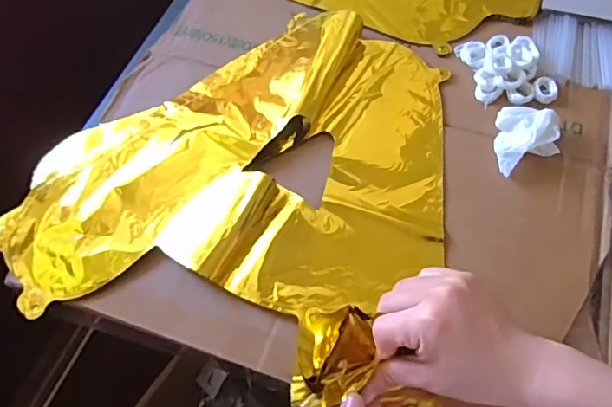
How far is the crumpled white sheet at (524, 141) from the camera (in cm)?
44.7
